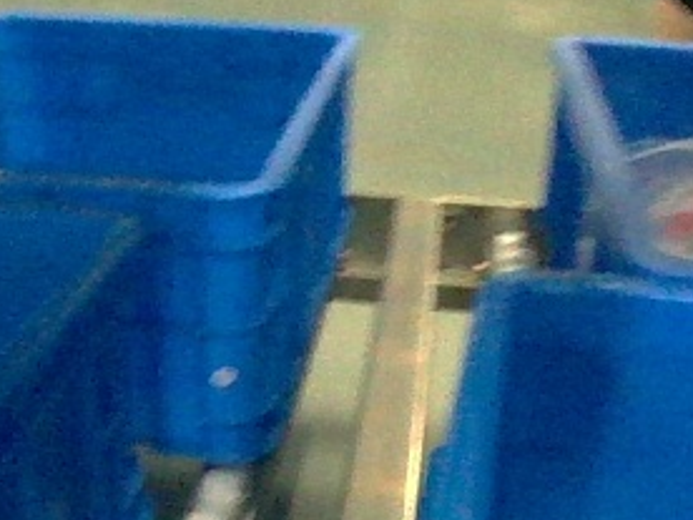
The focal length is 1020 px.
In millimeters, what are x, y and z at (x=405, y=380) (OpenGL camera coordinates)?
(39, -80, -665)

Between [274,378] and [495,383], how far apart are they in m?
0.240

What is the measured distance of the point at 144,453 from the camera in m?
0.572

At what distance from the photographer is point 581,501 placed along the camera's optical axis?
18.09 inches

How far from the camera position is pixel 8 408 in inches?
13.03

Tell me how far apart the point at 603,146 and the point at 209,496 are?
0.301 metres

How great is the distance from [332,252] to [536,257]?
0.185 m

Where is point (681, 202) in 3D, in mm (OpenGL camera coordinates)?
(216, 36, -669)

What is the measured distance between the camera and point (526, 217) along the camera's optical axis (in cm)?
93.0

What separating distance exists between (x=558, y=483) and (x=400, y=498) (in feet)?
0.377

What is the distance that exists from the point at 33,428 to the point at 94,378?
66mm

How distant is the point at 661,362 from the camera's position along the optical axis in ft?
1.404

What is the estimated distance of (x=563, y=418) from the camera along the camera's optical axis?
1.457 feet

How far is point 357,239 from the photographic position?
0.936m

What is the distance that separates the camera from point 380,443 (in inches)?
23.38

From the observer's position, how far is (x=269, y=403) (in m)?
0.567

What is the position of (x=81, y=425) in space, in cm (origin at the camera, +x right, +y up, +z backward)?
(-10.8, -6.8, -40.7)
